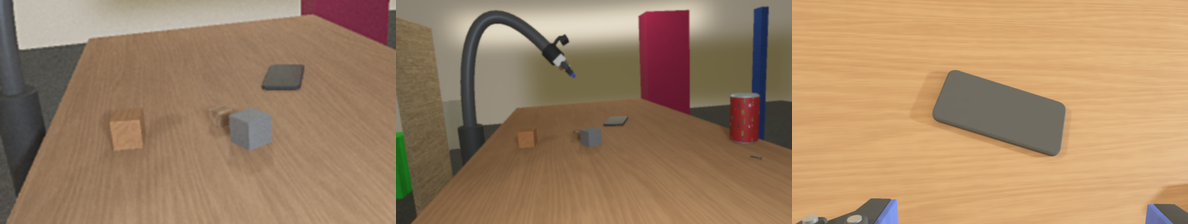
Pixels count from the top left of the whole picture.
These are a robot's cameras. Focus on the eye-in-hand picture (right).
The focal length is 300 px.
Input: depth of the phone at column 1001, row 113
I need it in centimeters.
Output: That's 35 cm.
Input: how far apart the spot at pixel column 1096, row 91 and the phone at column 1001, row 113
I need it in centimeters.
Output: Around 14 cm.
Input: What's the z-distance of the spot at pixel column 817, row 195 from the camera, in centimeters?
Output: The depth is 28 cm.
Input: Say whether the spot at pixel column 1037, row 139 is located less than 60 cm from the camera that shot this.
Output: yes
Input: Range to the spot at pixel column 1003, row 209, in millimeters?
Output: Estimated at 304 mm.
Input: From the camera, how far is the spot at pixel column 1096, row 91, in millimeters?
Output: Its depth is about 401 mm.
